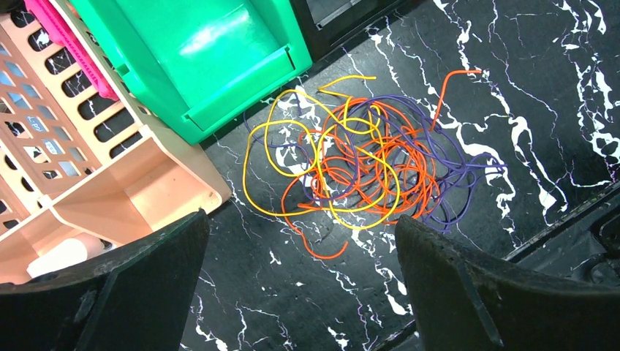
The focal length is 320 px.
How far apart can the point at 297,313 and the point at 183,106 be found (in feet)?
0.715

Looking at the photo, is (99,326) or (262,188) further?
(262,188)

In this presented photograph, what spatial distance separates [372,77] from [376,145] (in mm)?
62

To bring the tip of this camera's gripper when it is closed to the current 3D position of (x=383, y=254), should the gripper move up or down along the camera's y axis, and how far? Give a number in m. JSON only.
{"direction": "down", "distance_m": 0.055}

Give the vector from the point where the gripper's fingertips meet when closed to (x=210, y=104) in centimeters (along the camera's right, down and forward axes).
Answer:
(-6.9, -7.4, 9.3)

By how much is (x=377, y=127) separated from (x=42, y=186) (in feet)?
0.852

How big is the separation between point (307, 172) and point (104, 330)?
22.1 centimetres

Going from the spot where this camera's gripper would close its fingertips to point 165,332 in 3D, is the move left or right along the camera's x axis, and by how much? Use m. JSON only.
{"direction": "left", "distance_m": 0.044}

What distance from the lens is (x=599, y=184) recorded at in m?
0.303

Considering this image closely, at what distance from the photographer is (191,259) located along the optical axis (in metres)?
0.126

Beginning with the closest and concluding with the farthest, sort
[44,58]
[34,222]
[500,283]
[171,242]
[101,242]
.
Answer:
[500,283] → [171,242] → [34,222] → [101,242] → [44,58]

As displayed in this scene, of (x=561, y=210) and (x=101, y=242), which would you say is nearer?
(x=101, y=242)

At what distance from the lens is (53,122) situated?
25.5cm

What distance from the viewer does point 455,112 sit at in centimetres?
29.3

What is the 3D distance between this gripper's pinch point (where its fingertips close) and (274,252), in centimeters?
16.1

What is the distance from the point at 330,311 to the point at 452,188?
0.547 ft

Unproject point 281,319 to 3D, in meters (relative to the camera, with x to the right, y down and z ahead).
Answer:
(-0.022, 0.137, 0.305)

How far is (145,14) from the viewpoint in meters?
0.274

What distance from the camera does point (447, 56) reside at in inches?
11.36

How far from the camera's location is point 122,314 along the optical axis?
0.079m

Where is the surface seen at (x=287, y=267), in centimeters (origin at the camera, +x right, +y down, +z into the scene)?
(-1.6, 8.4, 30.1)

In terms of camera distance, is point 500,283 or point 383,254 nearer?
point 500,283

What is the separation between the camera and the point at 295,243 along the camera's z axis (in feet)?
0.982

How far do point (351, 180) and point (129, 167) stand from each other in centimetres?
18.4

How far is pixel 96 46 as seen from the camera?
0.680ft

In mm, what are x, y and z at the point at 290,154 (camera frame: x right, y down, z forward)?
(-13, -22, 292)

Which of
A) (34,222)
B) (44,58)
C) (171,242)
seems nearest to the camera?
(171,242)
